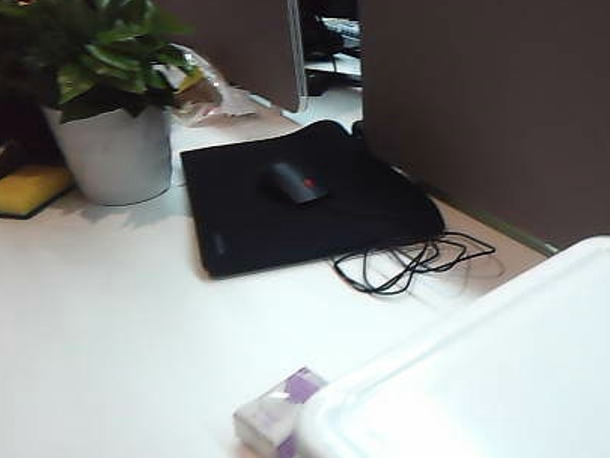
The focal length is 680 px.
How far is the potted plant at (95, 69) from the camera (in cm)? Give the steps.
Actual size ≈ 19.3 cm
Edges: (47, 118), (157, 7)
Size in the image = √((157 − 47)² + (118 − 7)²) = 156 px
Distance from the camera = focal length × actual size ÷ size in the image = 680 × 19.3 ÷ 156 = 84.1 cm
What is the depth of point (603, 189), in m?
0.675
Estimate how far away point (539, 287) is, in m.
0.263
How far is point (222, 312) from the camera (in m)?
0.703
